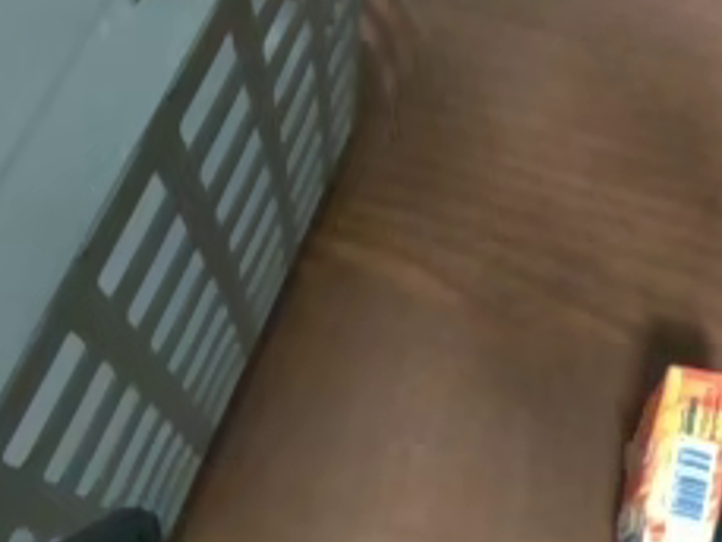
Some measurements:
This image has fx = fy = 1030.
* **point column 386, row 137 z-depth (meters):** 0.465
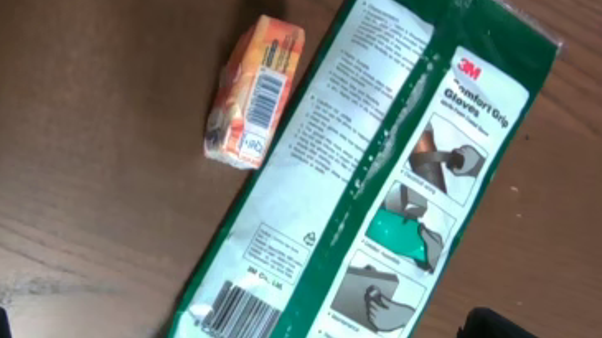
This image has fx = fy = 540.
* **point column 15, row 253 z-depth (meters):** 0.279
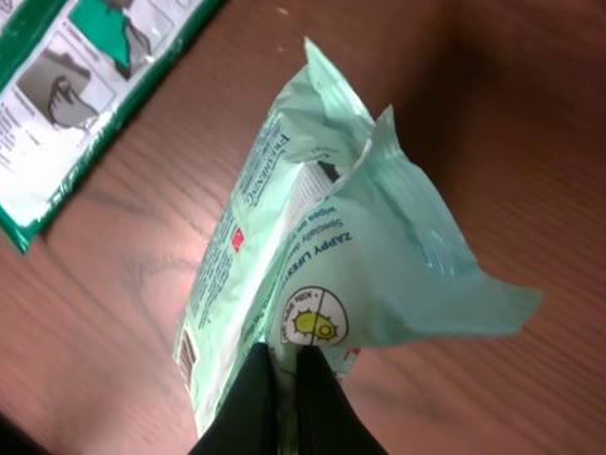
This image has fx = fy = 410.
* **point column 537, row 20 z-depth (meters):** 0.181
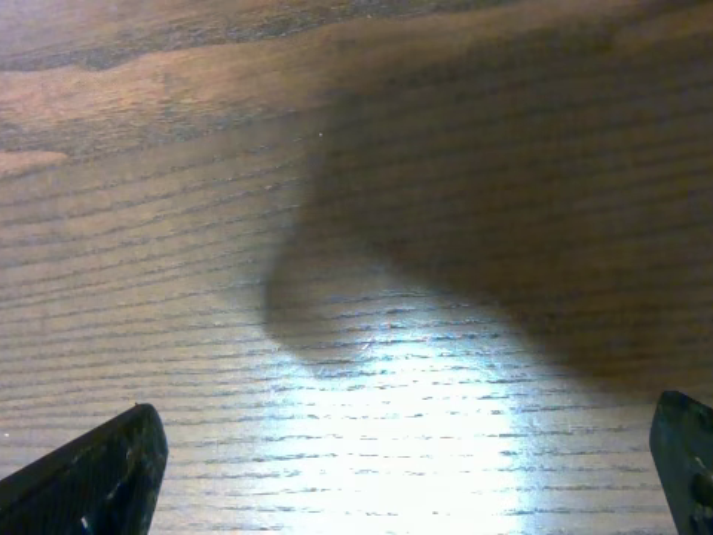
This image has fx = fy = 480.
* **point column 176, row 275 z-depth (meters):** 0.129
